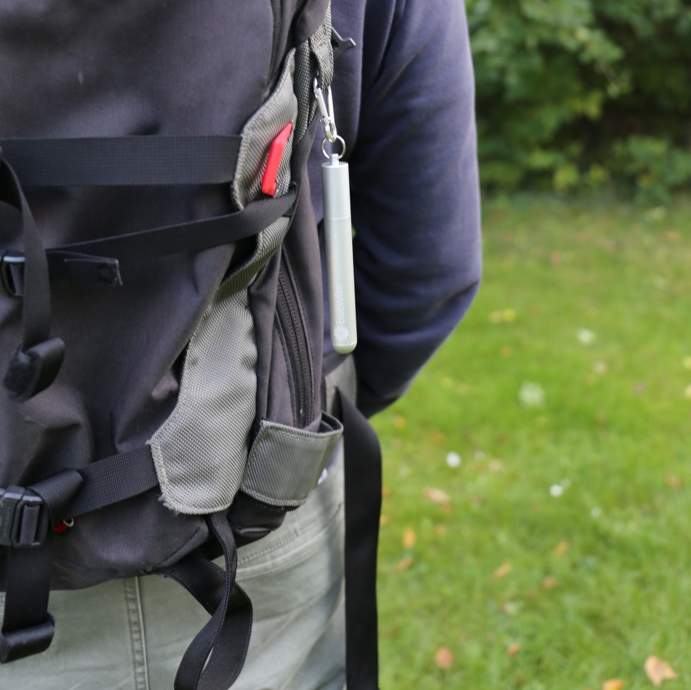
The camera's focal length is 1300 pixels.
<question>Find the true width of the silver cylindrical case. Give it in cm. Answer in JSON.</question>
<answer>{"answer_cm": 1.8}</answer>
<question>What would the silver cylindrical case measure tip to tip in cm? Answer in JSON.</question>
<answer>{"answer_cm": 14.5}</answer>
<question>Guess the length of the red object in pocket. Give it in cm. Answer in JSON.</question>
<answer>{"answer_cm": 5.0}</answer>
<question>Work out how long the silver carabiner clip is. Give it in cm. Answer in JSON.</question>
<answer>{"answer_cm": 4.8}</answer>
